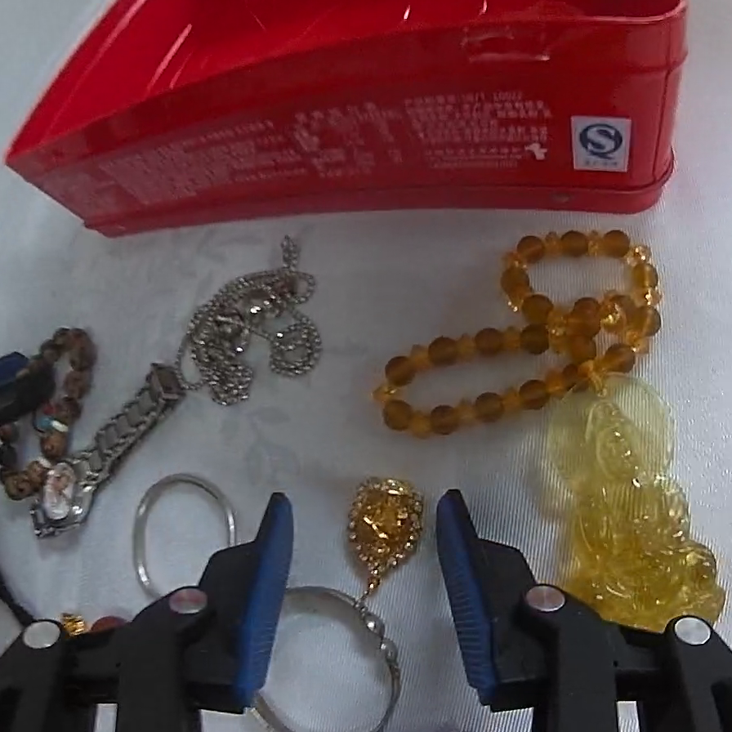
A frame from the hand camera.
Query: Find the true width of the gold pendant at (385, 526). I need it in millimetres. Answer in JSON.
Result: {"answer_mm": 19}
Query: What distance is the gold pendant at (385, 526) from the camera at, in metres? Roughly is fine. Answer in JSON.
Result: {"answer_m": 0.13}
